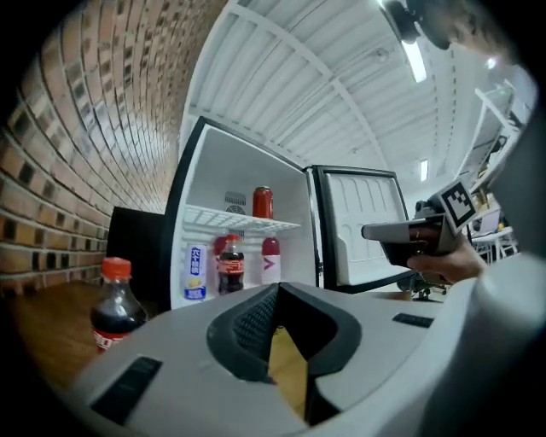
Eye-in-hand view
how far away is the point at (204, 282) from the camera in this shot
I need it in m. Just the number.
0.25

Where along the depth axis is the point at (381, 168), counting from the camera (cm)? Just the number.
272

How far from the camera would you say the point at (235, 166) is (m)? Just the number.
0.40

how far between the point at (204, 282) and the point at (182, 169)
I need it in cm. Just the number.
24

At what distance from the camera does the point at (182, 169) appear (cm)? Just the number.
20

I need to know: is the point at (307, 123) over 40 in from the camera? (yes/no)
yes

